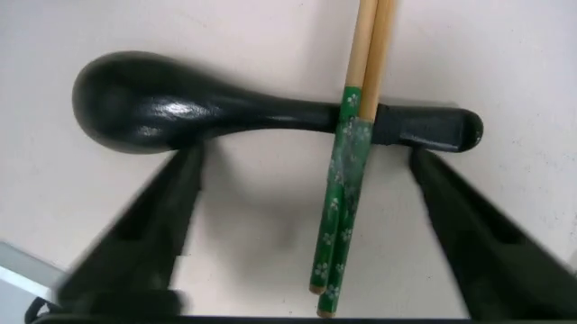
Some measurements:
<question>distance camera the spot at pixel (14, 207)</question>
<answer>6.1 inches</answer>
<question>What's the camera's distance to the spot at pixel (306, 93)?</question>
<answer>5.9 inches</answer>
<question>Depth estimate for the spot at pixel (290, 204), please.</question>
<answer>6.3 inches</answer>
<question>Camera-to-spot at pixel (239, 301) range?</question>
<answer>6.7 inches</answer>
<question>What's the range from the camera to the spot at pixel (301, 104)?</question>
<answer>5.3 inches</answer>
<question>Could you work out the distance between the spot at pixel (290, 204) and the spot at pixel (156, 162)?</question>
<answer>2.9 inches</answer>
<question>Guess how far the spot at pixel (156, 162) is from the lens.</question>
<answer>6.1 inches</answer>
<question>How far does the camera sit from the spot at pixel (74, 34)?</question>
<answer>5.9 inches</answer>
